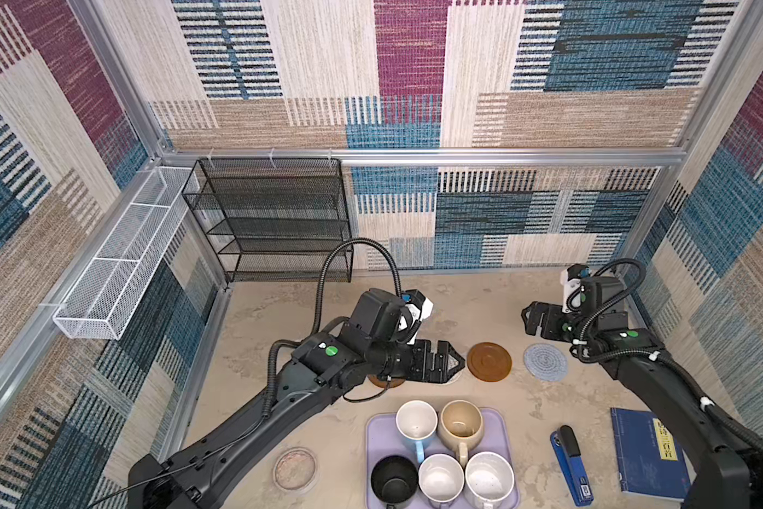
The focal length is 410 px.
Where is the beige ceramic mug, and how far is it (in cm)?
(460, 426), 91.4 cm
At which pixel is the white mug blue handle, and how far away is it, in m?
(415, 420), 0.888 m
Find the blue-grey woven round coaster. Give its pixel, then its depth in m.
(545, 361), 1.026 m
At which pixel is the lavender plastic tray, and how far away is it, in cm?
(384, 437), 90.3 cm
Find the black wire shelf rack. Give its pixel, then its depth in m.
(285, 223), 1.133 m
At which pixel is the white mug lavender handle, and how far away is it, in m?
(441, 477), 0.837 m
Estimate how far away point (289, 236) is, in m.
1.163
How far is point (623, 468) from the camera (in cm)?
85.8
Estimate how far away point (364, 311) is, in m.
0.565
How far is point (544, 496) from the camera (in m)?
0.833
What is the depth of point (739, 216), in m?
0.817
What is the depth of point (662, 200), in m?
1.055
